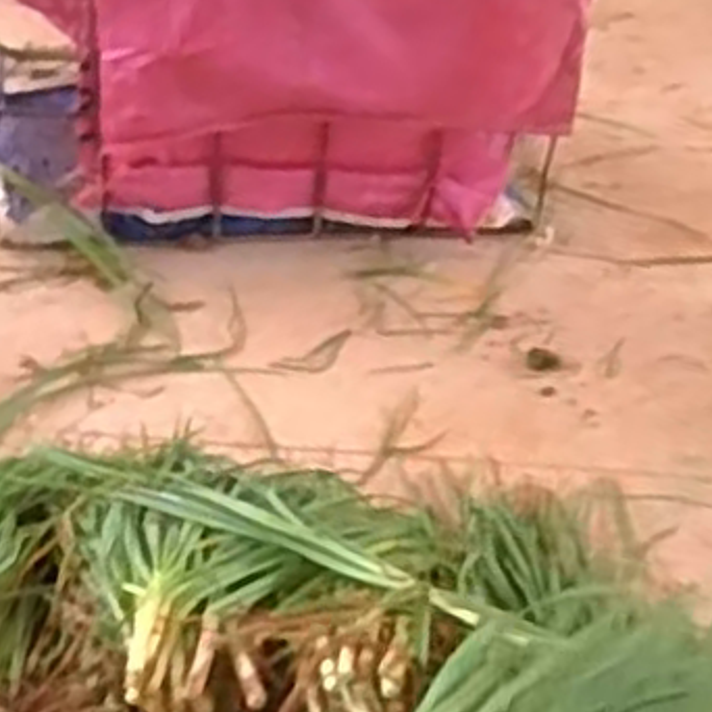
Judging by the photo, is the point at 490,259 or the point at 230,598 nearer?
the point at 230,598

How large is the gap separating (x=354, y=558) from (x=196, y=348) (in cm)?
69.4

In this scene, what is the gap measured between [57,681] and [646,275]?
1.160 meters

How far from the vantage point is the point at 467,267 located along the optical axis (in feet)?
5.633

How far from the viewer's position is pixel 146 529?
85.5 centimetres

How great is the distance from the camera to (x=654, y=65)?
229.7 cm

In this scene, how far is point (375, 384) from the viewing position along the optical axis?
1492 mm

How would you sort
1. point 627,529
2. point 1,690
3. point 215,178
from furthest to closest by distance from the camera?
1. point 215,178
2. point 627,529
3. point 1,690

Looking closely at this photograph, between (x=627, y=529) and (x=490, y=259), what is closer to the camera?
(x=627, y=529)

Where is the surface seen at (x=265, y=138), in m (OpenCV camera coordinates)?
(-0.113, -0.269, 1.616)

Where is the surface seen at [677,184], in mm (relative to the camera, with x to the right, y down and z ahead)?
(470, -252, 1965)

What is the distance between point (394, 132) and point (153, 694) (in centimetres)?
108.9

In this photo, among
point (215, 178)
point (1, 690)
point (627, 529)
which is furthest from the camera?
point (215, 178)

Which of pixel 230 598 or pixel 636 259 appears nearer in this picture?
pixel 230 598

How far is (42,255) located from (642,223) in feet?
2.736

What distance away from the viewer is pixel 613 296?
1698mm

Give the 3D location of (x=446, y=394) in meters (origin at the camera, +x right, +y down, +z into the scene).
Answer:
(0.101, 0.044, 1.489)

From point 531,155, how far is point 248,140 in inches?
18.21

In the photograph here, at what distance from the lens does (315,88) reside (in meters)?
1.536

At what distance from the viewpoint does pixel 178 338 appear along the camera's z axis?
4.926 feet

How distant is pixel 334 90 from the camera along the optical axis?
5.072 feet

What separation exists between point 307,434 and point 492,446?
0.657ft

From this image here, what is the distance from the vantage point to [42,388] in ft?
4.668
